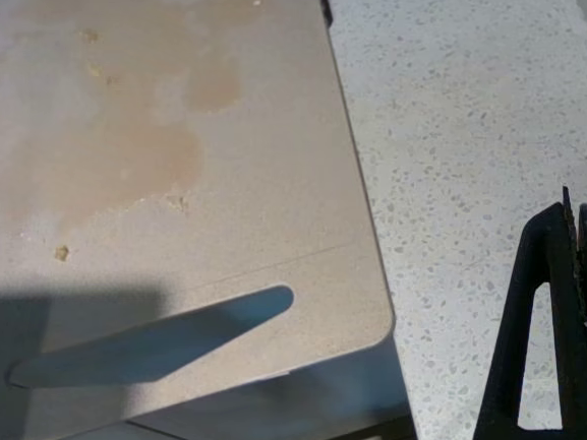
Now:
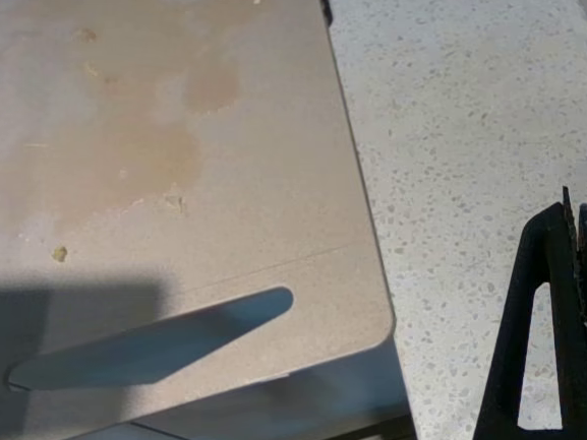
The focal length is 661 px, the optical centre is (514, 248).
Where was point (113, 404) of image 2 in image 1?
[114, 403]
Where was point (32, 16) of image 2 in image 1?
[33, 17]
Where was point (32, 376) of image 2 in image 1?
[33, 374]
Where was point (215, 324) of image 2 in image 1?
[215, 323]
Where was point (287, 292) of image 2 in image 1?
[287, 290]
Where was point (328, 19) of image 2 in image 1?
[328, 20]
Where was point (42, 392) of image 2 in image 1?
[43, 390]
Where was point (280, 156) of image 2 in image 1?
[280, 156]
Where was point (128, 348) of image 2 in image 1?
[129, 346]
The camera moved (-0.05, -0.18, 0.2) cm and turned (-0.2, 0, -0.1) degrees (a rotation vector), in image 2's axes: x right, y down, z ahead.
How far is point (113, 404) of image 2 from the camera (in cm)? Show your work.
Same point in image 1: (114, 403)
Lens distortion: small
Corrected for the turn = (114, 403) rotated by (0.2, 0, 0.1) degrees = (114, 400)
Disparity in y = 400 - 404 = -4 px, too small to triangulate
Depth ≈ 32.7 cm
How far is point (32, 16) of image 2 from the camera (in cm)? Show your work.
Same point in image 1: (33, 17)
Lens distortion: too large to triangulate
Depth ≈ 43.5 cm
